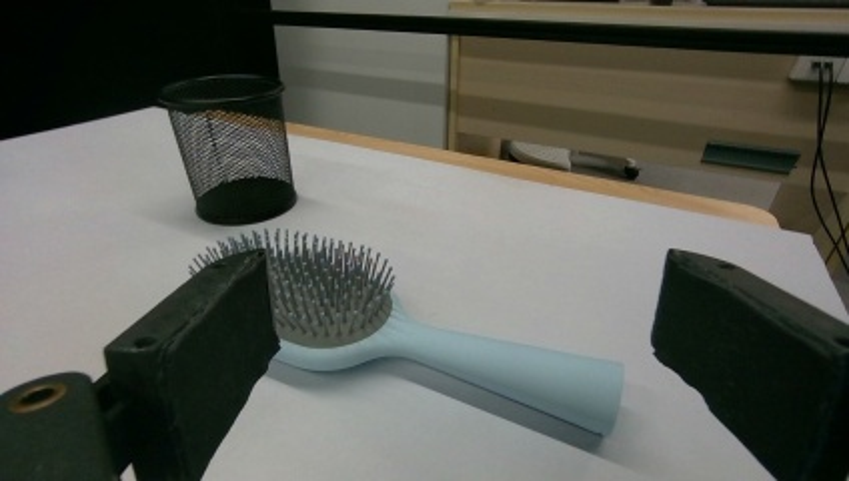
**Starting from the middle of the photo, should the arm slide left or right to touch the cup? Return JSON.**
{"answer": "left"}

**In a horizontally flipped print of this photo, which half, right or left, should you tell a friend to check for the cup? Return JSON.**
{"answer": "right"}

